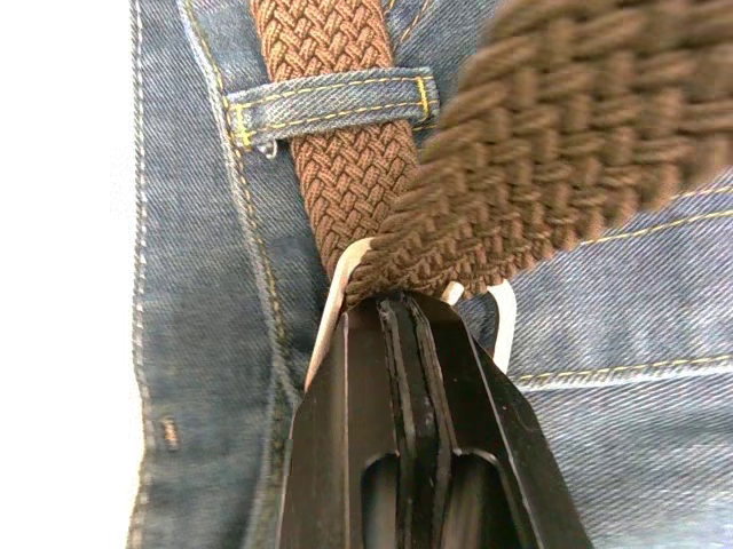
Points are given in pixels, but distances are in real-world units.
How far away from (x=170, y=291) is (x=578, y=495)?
10.6cm

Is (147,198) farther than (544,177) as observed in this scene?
Yes

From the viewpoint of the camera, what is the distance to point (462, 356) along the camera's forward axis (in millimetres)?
66

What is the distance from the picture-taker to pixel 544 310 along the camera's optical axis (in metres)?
0.103

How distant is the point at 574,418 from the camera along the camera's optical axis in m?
0.103

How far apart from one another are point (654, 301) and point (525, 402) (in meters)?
0.061

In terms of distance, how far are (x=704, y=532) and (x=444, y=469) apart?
0.265 feet

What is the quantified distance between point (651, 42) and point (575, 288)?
5.9 centimetres

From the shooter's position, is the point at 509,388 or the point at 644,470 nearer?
the point at 509,388

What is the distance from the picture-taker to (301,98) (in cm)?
10.4

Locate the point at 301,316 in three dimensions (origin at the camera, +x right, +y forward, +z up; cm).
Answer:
(-1.5, 10.5, -1.1)

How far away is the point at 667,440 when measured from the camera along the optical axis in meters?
0.100

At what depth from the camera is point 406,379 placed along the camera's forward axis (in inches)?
2.49

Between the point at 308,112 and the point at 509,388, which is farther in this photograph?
the point at 308,112

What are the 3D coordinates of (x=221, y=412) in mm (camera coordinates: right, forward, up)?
(-33, 104, -33)

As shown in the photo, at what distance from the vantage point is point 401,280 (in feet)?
0.274

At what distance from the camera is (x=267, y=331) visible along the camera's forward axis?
10.5cm

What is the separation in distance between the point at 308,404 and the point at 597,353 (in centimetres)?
7.2

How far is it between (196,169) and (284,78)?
0.104 feet

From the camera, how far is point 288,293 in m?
0.106

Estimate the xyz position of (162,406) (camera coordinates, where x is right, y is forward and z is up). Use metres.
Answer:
(-0.048, 0.105, -0.032)
